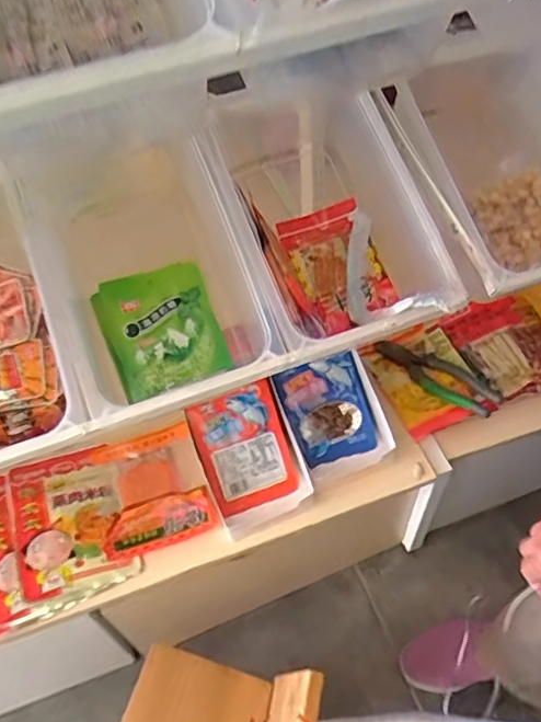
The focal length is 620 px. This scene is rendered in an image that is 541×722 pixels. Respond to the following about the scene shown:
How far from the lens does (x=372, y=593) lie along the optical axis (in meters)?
1.068

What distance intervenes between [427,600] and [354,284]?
60.6 cm

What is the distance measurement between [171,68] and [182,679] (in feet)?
2.379

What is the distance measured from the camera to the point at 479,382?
910 millimetres

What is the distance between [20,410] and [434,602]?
2.490ft

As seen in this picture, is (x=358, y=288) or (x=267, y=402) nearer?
(x=358, y=288)

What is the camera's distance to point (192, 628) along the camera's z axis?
3.371 ft

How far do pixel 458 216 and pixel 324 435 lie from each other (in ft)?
1.136

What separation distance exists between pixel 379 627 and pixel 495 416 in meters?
0.409

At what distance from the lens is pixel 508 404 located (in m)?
0.899

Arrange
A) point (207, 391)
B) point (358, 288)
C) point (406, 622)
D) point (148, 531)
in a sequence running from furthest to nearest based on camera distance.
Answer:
point (406, 622), point (148, 531), point (358, 288), point (207, 391)

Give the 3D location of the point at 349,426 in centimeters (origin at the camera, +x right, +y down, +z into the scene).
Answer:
(11.1, 9.1, 86.8)

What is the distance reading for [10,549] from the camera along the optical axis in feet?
2.598

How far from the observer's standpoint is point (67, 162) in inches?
17.73

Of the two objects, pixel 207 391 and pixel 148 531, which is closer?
pixel 207 391

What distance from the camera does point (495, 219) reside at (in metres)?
0.732

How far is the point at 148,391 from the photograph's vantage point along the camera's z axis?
0.689 metres

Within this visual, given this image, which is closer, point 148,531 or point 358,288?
point 358,288

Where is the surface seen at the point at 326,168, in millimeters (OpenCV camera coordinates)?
(90, -308, 994)

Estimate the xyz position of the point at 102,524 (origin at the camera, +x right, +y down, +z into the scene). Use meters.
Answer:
(-0.217, 0.211, 0.817)

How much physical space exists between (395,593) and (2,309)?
776 mm

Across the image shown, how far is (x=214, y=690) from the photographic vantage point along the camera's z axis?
0.814 m

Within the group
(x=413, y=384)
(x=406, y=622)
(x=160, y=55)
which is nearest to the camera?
(x=160, y=55)
